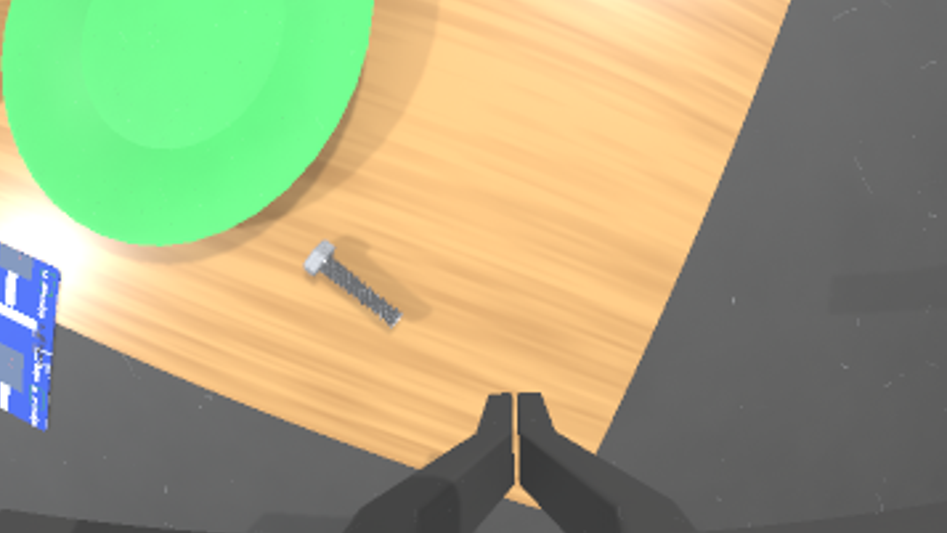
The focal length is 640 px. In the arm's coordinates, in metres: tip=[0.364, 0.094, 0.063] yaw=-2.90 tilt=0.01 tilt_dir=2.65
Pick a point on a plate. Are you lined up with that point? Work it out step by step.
Plate: at (187, 35)
Spot straight below the gripper: (511, 317)
Error right in the picture: about -0.122 m
Error up in the picture: about 0.118 m
Picture right, in the arm's axes = (cos(yaw), sin(yaw)) = (cos(-2.90), sin(-2.90)) = (-0.971, -0.239)
Picture up, in the arm's axes = (-sin(yaw), cos(yaw)) = (0.239, -0.971)
Move = error right * picture right + error up * picture up = -0.122 * (-0.971, -0.239) + 0.118 * (0.239, -0.971) = (0.147, -0.085) m
New position = tip + move = (0.364, 0.094) + (0.147, -0.085) = (0.511, 0.009) m
Length of the move = sqrt(0.147^2 + (-0.085)^2) = 0.170 m
Lined up (within 0.02 m)? 0.170 >= 0.02, so no
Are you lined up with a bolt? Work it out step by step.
Bolt: at (348, 282)
Spot straight below the gripper: (511, 317)
Error right in the picture: about -0.059 m
Error up in the picture: about 0.018 m
Picture right, in the arm's axes = (cos(yaw), sin(yaw)) = (cos(-2.90), sin(-2.90)) = (-0.971, -0.239)
Picture up, in the arm's axes = (-sin(yaw), cos(yaw)) = (0.239, -0.971)
Move = error right * picture right + error up * picture up = -0.059 * (-0.971, -0.239) + 0.018 * (0.239, -0.971) = (0.062, -0.003) m
New position = tip + move = (0.364, 0.094) + (0.062, -0.003) = (0.426, 0.091) m
Length of the move = sqrt(0.062^2 + (-0.003)^2) = 0.062 m
Lined up (within 0.02 m)? 0.062 >= 0.02, so no
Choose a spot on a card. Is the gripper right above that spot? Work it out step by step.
Card: at (14, 330)
Spot straight below the gripper: (511, 317)
Error right in the picture: about -0.237 m
Error up in the picture: about 0.003 m
Picture right, in the arm's axes = (cos(yaw), sin(yaw)) = (cos(-2.90), sin(-2.90)) = (-0.971, -0.239)
Picture up, in the arm's axes = (-sin(yaw), cos(yaw)) = (0.239, -0.971)
Move = error right * picture right + error up * picture up = -0.237 * (-0.971, -0.239) + 0.003 * (0.239, -0.971) = (0.231, 0.054) m
New position = tip + move = (0.364, 0.094) + (0.231, 0.054) = (0.595, 0.148) m
Length of the move = sqrt(0.231^2 + 0.054^2) = 0.237 m
Lined up (within 0.02 m)? 0.237 >= 0.02, so no
